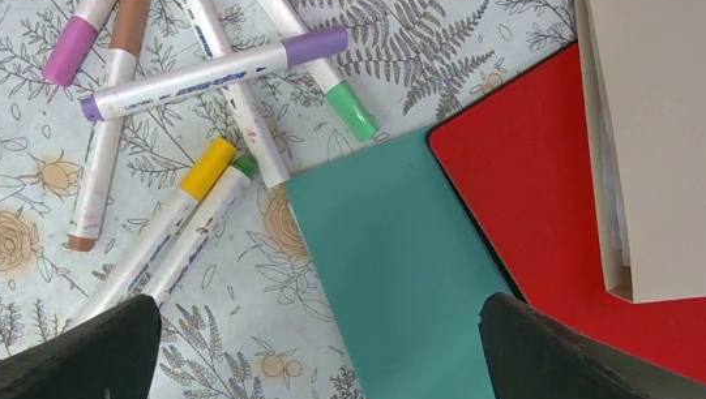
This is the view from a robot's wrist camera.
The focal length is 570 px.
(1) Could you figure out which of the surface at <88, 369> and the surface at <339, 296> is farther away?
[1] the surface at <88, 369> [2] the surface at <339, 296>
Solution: [2]
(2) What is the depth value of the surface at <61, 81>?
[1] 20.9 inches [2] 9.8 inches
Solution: [2]
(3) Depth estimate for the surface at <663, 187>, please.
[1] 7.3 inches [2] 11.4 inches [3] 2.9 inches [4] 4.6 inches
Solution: [2]
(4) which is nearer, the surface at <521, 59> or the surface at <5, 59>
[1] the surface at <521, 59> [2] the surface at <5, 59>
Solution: [2]
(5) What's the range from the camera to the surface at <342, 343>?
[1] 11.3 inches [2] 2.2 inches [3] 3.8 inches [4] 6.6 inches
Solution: [1]
